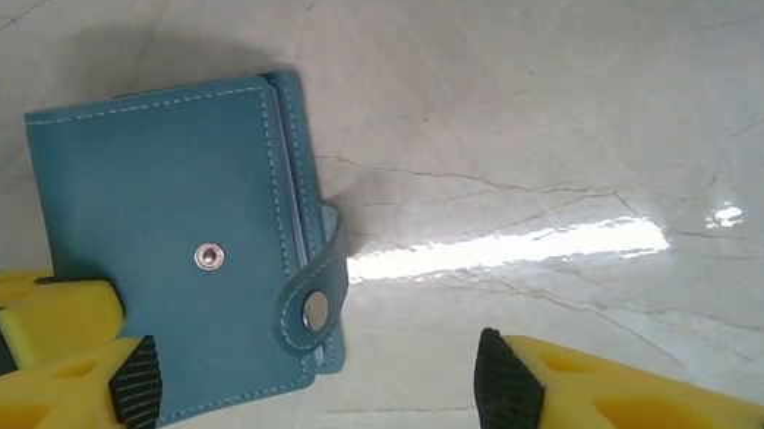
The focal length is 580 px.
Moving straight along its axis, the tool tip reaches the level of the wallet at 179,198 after 3 in.
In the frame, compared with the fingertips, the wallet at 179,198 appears higher.
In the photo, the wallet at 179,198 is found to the left of the gripper.
